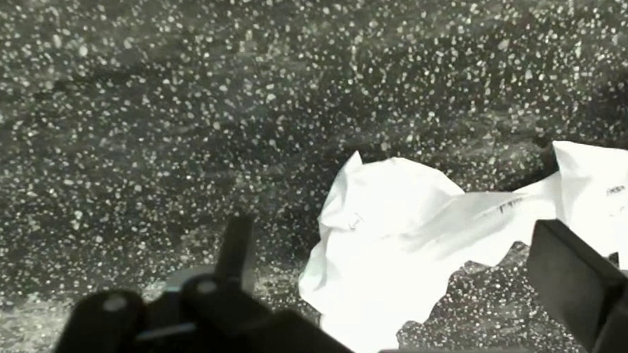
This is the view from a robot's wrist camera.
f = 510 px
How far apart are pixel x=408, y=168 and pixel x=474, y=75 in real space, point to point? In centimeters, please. About 4.9 cm
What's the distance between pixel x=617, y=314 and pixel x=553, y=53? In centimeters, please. About 14.9 cm
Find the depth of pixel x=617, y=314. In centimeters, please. About 10.1 cm
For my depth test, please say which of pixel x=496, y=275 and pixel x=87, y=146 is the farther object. Pixel x=496, y=275
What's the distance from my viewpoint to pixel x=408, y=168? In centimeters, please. About 23.1 cm
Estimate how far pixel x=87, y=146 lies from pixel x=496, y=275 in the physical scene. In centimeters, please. About 22.2 cm
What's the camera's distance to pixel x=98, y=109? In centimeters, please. About 21.6 cm
